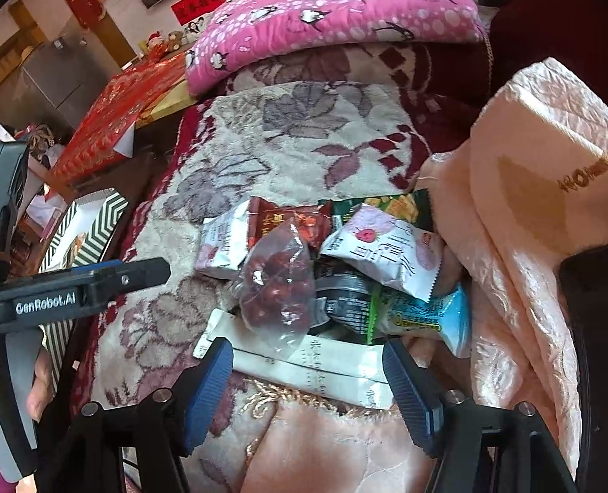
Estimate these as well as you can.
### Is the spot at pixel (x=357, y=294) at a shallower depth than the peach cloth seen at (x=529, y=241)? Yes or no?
No

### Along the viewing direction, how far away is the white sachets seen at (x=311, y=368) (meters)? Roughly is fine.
I'd estimate 0.17 m.

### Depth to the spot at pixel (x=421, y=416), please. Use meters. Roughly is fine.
Depth: 0.06 m.

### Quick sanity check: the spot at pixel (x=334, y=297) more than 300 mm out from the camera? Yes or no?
No

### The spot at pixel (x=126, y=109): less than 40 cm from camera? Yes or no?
No

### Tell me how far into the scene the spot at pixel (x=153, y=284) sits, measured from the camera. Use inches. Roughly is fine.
It's roughly 6 in from the lens.

